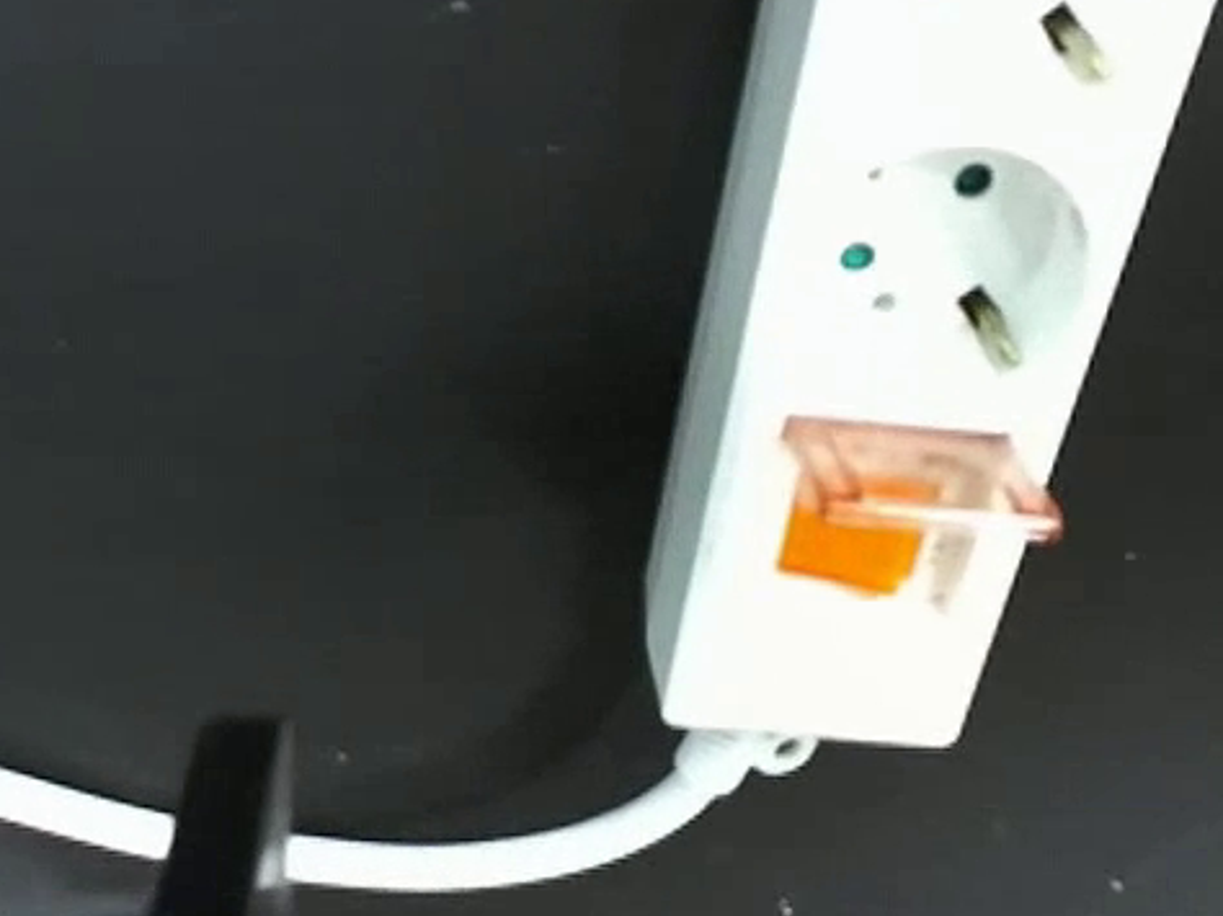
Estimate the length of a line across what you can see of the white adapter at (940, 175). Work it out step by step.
Actual span ≈ 5.4 cm
Opposite edges: (739, 134), (1139, 217)
Span in pixels = sqrt((1139 - 739)^2 + (217 - 134)^2) = 409 px
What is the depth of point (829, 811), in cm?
37.0
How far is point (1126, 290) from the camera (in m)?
0.300
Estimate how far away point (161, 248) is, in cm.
29.9
